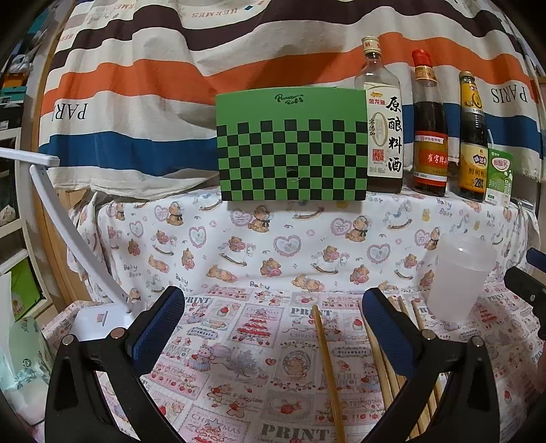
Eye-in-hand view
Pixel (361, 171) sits 21.6 cm from the camera.
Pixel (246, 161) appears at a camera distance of 22.8 cm.
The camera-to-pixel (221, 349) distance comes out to 19.8 cm.
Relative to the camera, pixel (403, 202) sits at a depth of 24.0 cm.
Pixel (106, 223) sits 30.2 cm from the camera.
